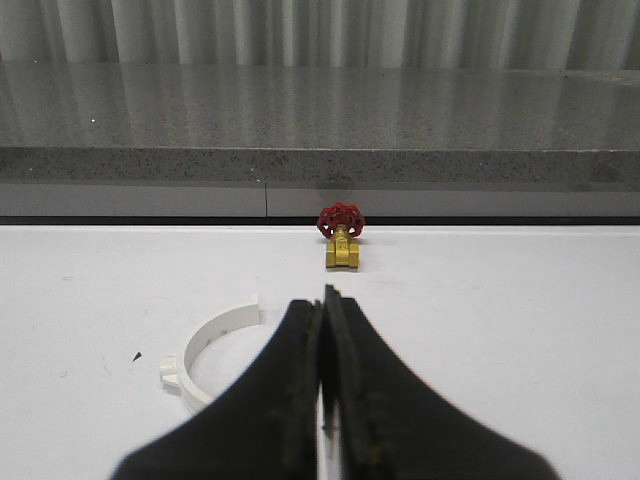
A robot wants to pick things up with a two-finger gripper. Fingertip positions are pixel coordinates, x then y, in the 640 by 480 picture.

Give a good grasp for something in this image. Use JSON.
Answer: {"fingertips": [[174, 342], [213, 348]]}

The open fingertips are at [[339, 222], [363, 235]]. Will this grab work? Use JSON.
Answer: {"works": false, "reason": "blocked"}

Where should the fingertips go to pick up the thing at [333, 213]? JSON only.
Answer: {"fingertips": [[307, 231], [377, 229]]}

